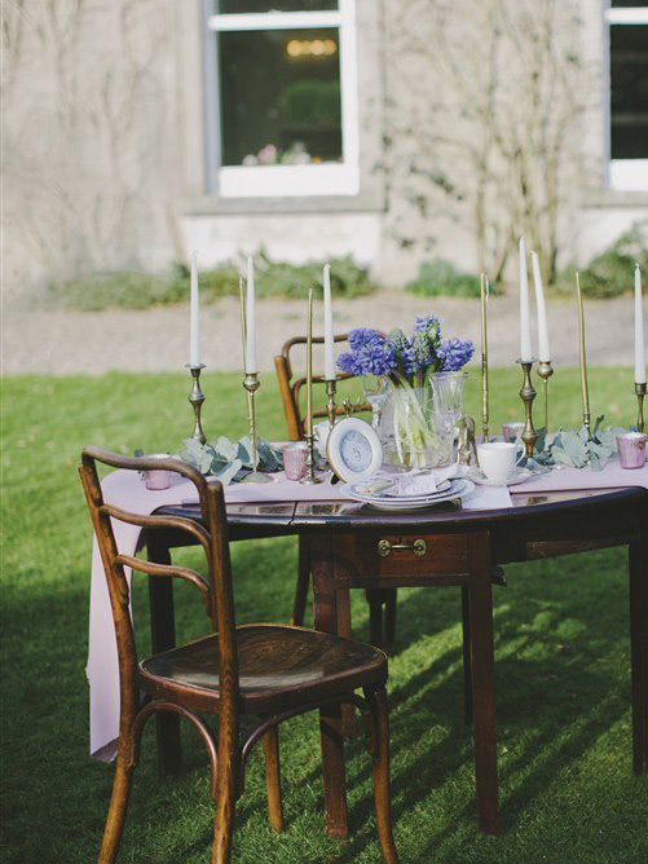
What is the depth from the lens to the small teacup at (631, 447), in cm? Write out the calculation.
Edge pixels: (631, 430), (631, 469)
Physical span across the view ≈ 9.6 cm
Span in the image = 469 − 430 = 39 px
Focal length ≈ 1340 px
Depth = focal length × physical span ÷ span in the image = 1340 × 9.6 ÷ 39 = 329.8 cm
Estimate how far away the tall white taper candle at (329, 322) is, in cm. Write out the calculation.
Edge pixels: (328, 263), (330, 382)
Physical span across the view ≈ 29.0 cm
Span in the image = √((330 − 328)² + (382 − 263)²) = 119 px
Depth = focal length × physical span ÷ span in the image = 1340 × 29.0 ÷ 119 = 326.6 cm
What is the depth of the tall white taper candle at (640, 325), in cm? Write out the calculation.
Edge pixels: (640, 269), (640, 385)
Physical span across the view ≈ 29.1 cm
Span in the image = 385 − 269 = 116 px
Depth = focal length × physical span ÷ span in the image = 1340 × 29.1 ÷ 116 = 336.2 cm
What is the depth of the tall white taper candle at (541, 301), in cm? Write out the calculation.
Edge pixels: (536, 253), (543, 363)
Physical span across the view ≈ 28.3 cm
Span in the image = √((543 − 536)² + (363 − 253)²) = 110 px
Depth = focal length × physical span ÷ span in the image = 1340 × 28.3 ÷ 110 = 344.7 cm
